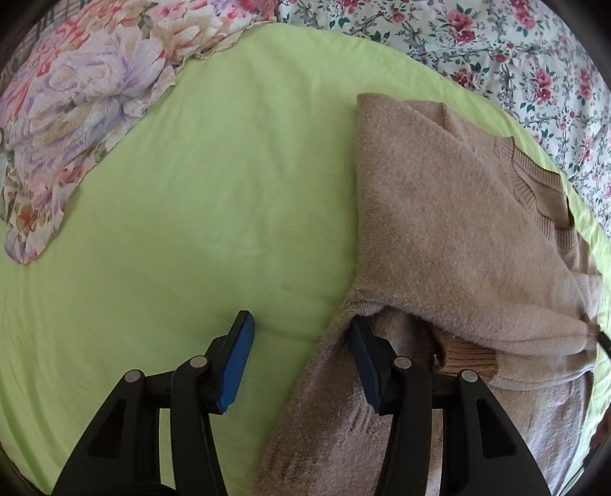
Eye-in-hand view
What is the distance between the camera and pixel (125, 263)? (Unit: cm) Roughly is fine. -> 12
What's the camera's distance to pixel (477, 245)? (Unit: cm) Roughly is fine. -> 11
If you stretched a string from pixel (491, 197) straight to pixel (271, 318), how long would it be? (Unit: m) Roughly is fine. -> 0.17
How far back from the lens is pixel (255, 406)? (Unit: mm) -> 100
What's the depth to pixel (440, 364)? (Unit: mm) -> 97
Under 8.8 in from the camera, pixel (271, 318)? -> Yes.
